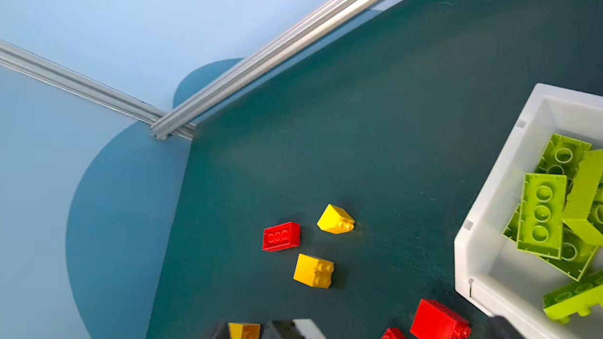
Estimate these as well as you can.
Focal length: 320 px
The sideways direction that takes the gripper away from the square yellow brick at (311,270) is right.
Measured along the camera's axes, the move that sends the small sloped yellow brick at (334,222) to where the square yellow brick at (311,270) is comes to 2.9 cm to the left, 5.8 cm down and 0.4 cm back.
